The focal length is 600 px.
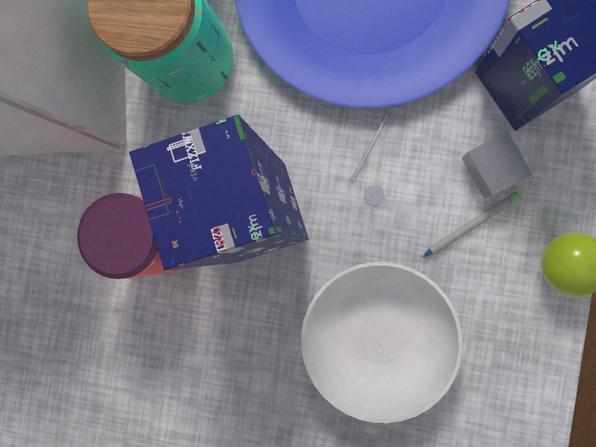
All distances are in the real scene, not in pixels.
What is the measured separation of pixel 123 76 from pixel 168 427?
340mm

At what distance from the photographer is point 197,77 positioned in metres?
0.52

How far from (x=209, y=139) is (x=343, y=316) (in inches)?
9.96

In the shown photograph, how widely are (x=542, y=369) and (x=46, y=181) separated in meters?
0.50

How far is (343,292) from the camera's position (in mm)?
539

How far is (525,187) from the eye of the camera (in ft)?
1.78

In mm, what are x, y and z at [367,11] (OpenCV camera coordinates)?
(65, -198, 560)

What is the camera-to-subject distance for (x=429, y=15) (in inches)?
21.80

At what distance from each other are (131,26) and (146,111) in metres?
0.14

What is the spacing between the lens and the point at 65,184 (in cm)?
59.1

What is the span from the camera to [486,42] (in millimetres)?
531

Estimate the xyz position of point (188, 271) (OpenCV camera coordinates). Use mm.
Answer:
(-105, 45, 573)

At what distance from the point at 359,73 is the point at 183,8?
180mm

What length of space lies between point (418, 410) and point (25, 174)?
0.43 metres

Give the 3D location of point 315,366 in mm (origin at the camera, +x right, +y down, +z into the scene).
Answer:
(15, 124, 523)

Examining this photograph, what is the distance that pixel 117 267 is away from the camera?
17.89 inches

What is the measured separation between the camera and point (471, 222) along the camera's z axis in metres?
0.54

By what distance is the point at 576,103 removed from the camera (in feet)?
1.77
